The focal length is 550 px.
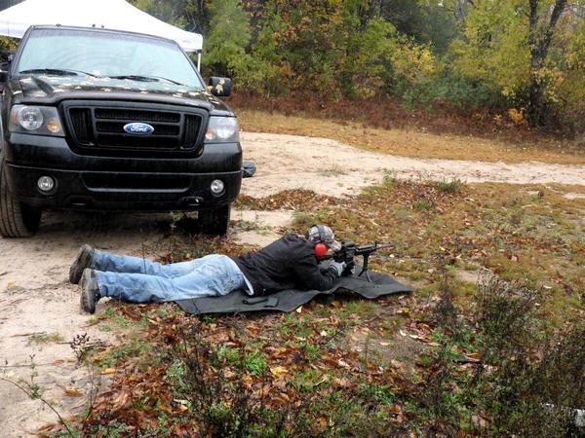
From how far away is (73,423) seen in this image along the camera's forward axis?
2857 mm

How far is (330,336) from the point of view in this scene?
414 centimetres

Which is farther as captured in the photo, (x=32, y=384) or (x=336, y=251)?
(x=336, y=251)

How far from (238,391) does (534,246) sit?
18.3 ft

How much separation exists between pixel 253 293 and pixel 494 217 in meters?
5.43

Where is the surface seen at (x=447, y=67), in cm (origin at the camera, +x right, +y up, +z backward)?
(807, 792, -2878)

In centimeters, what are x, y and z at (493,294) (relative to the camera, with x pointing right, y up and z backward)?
(168, -63, -460)

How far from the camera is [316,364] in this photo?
3.73 metres

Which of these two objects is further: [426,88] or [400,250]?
[426,88]

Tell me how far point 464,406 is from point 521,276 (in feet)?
9.83

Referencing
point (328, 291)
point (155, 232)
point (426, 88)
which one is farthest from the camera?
point (426, 88)

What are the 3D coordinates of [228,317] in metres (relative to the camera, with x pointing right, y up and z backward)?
(-0.50, -0.77, -4.28)

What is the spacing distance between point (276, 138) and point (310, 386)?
39.6 feet

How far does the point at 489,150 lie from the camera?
18.0m

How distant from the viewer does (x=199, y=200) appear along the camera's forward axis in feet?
17.4

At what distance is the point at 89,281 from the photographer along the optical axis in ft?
13.4

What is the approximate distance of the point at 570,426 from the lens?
301 centimetres

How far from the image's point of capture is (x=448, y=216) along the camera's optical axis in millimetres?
8406

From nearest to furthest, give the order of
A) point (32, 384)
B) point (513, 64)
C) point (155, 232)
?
point (32, 384)
point (155, 232)
point (513, 64)

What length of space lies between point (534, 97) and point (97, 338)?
2313 cm

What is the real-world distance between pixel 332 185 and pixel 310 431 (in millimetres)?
7309

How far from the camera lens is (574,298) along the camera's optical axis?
5.54m

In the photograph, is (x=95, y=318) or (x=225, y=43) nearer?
(x=95, y=318)
